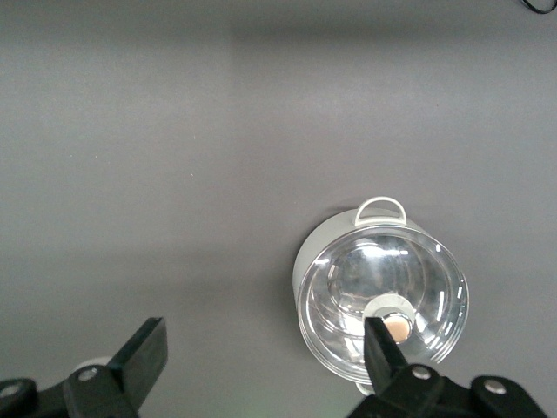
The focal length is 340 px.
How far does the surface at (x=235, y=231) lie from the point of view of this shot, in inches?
about 23.2in

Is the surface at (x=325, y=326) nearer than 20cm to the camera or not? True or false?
false

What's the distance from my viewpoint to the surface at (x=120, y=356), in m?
about 0.118m

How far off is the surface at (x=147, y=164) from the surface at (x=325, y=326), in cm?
about 39.9cm

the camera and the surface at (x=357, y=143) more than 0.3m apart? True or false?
true

